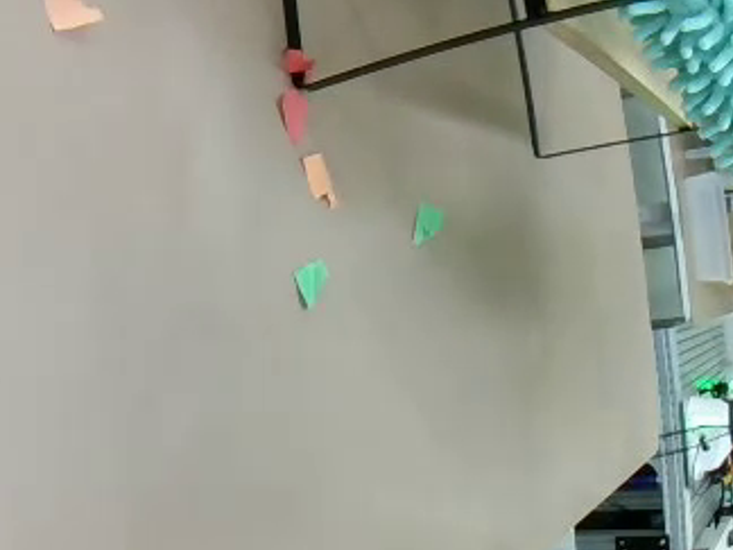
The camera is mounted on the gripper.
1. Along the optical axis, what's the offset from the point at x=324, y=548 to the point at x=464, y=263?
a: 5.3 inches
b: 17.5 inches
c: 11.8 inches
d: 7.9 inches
d
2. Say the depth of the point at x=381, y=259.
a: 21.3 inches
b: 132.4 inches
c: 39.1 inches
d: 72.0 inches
a
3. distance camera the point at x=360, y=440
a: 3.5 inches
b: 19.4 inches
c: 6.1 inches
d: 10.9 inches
b
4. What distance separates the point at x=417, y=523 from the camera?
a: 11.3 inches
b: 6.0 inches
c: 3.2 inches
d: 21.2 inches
d
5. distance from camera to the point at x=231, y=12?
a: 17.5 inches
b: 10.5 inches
a
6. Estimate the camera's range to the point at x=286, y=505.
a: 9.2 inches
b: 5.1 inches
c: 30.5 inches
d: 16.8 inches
d
